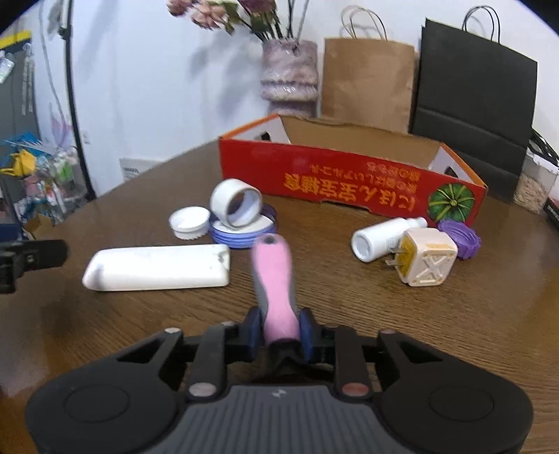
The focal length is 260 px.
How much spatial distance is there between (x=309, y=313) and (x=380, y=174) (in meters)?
0.204

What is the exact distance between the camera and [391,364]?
6.9 cm

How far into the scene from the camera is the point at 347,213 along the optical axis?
0.296 metres

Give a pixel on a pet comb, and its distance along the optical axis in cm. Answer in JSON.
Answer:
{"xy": [275, 276], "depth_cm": 15.6}

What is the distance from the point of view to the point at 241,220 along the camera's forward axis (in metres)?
0.244

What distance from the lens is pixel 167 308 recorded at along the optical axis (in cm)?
18.2

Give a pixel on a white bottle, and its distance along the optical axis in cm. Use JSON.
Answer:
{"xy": [381, 238], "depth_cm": 21.4}

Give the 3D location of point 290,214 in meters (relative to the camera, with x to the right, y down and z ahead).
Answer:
(0.012, -0.042, 0.290)

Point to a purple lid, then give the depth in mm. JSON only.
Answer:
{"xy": [461, 238], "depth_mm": 229}

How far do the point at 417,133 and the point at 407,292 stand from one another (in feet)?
1.255

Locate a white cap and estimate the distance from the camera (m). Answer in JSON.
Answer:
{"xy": [189, 221], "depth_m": 0.244}

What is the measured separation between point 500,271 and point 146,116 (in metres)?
1.154

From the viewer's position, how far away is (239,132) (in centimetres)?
33.5

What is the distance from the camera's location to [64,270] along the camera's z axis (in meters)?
0.208

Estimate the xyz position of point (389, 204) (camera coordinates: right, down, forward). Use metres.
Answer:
(0.126, -0.056, 0.280)

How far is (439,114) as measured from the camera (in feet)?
1.237

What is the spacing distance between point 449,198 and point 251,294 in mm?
239

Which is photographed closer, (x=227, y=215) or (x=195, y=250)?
(x=195, y=250)

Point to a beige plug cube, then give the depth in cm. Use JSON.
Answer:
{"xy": [427, 257], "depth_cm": 18.2}

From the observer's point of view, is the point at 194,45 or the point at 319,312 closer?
the point at 319,312

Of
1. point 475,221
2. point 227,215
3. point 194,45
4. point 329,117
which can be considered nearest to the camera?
point 227,215

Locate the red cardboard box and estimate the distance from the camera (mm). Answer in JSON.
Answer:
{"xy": [349, 185], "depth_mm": 282}

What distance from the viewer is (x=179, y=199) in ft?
1.058
